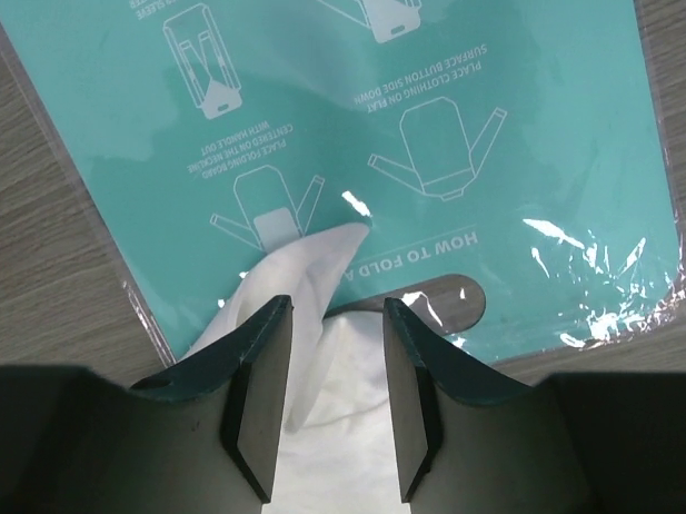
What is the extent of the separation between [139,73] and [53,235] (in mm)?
100

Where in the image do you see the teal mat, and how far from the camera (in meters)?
[431, 120], 0.183 meters

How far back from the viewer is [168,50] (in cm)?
18.9

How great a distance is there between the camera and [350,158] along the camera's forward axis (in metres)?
0.193

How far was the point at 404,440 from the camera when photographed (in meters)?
0.101

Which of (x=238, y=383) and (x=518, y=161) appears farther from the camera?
(x=518, y=161)

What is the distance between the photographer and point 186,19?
184 millimetres

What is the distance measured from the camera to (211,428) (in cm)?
6.1

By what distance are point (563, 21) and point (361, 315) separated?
0.482ft

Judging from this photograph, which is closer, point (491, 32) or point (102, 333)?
point (491, 32)

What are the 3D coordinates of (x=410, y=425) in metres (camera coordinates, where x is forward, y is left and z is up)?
(0.090, -0.014, -0.035)

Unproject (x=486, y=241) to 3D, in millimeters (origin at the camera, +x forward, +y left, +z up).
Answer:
(196, -65, 7)

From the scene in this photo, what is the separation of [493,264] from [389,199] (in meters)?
0.056

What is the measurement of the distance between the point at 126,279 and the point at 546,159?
213 millimetres

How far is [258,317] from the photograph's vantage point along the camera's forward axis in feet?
0.391

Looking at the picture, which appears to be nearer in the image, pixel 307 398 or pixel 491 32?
pixel 491 32

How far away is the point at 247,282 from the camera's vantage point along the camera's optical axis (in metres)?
0.206

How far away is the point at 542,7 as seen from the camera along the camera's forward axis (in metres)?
0.164
